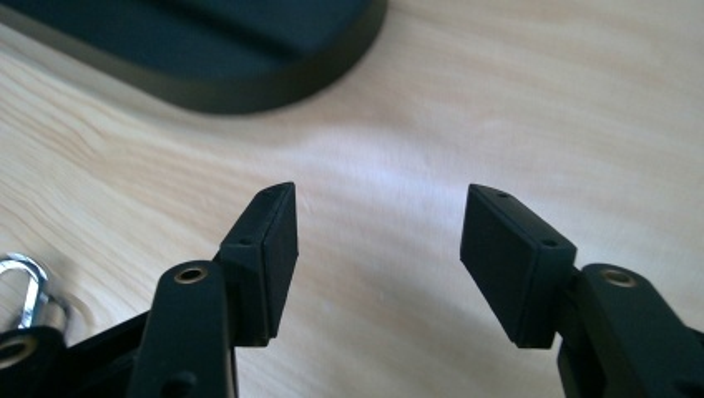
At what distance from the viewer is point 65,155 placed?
0.17 meters

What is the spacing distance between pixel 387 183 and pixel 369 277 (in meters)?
0.04

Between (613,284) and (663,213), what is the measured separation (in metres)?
0.12

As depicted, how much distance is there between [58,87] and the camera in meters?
0.18

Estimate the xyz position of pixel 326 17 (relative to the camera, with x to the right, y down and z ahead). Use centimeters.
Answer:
(-1.3, -9.5, 18.9)

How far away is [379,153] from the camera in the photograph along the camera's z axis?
0.536 ft

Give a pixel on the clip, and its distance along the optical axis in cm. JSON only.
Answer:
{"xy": [30, 294], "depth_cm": 14.8}

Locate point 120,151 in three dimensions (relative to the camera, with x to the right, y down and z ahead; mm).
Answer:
(-109, -22, 170)

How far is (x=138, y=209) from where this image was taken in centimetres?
15.9

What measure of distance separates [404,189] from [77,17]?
0.665 ft

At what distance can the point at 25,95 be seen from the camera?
7.22 inches

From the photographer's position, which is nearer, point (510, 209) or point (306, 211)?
point (510, 209)

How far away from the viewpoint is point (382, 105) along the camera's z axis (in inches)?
6.77

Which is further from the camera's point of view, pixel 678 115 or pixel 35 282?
pixel 678 115

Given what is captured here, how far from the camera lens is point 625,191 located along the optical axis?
15.2 centimetres

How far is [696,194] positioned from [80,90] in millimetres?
290

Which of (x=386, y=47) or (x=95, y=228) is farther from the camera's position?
(x=386, y=47)

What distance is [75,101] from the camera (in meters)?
0.18
